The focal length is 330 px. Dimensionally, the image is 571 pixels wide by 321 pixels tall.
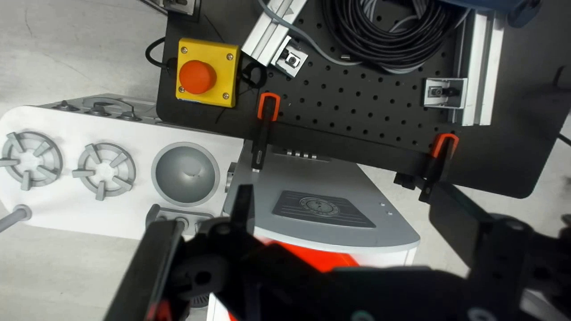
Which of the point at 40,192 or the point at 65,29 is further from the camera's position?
the point at 65,29

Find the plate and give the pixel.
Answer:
(312,255)

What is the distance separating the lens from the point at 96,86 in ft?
3.754

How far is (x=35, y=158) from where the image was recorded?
0.746m

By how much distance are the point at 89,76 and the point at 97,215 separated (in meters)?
0.585

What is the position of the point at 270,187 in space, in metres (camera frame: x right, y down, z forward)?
(-0.022, 0.041, 0.494)

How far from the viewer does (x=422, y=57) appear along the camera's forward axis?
0.416m

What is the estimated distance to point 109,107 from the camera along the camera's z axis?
0.815m

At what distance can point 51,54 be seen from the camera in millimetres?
1112

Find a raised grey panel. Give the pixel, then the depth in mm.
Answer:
[312, 178], 568 mm

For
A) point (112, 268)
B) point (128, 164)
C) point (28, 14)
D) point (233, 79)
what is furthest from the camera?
point (112, 268)

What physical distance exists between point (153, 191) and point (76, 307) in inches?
38.63

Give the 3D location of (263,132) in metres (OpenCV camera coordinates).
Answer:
(-0.029, -0.038, 0.446)

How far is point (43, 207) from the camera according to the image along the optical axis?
0.788 m

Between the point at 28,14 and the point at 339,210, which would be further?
the point at 28,14

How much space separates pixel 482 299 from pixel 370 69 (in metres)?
0.416

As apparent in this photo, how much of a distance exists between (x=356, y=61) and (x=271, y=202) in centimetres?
22.2

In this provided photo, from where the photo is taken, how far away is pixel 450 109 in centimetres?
45.9

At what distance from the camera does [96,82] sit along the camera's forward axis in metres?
1.141
